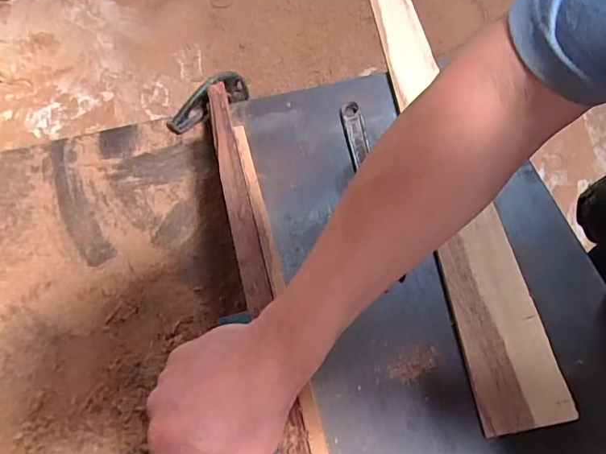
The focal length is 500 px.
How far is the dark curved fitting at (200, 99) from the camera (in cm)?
64.5
